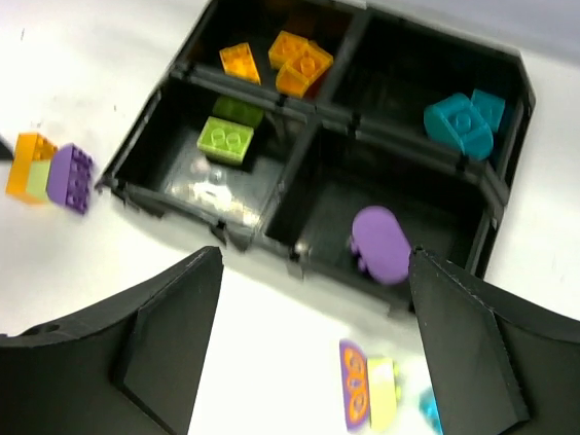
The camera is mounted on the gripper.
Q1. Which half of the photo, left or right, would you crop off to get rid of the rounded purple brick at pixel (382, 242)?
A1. Right

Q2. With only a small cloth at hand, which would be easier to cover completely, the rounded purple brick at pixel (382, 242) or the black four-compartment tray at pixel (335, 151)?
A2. The rounded purple brick

